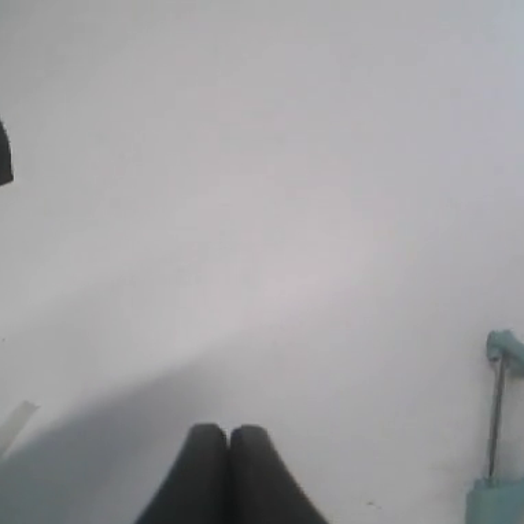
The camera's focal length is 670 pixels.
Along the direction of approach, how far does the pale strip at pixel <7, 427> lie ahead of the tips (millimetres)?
Around 190 millimetres forward.
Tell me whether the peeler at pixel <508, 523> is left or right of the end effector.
Confirmed: right.
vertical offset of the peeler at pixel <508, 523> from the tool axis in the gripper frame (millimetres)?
For the arm to point straight at the peeler at pixel <508, 523>, its up/down shift in the gripper frame is 97 millimetres down.
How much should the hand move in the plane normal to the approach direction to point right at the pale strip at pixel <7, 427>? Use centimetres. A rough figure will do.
The gripper should go 10 centimetres to the left and 10 centimetres down.
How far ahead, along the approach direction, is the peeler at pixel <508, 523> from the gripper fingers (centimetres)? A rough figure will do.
Roughly 11 centimetres.
